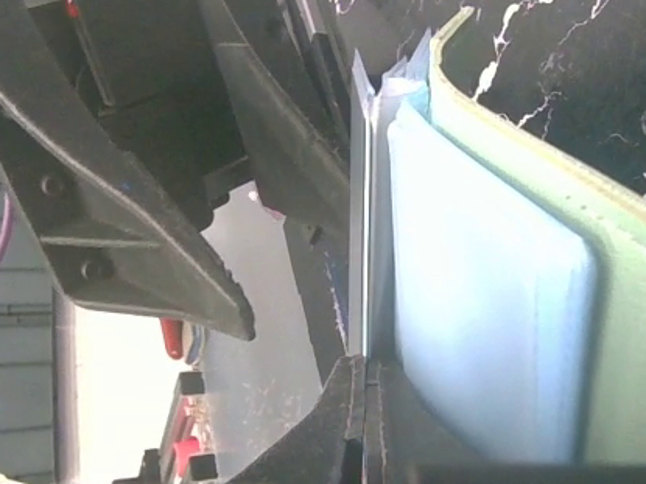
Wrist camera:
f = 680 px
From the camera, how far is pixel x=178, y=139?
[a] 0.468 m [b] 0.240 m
b
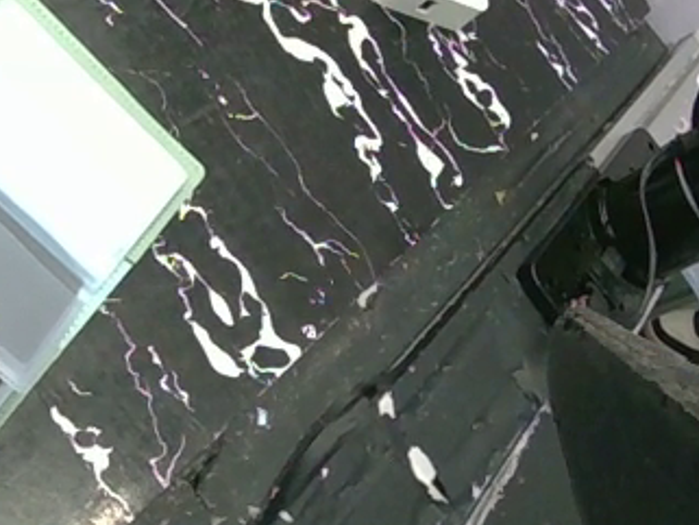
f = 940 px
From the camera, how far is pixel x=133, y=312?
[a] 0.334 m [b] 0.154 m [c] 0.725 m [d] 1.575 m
a
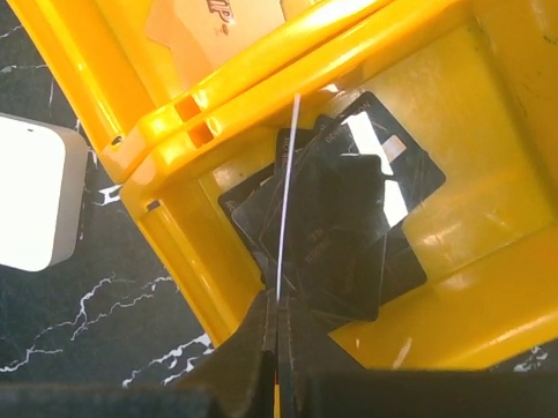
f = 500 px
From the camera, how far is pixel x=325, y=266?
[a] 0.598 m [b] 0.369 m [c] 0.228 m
c
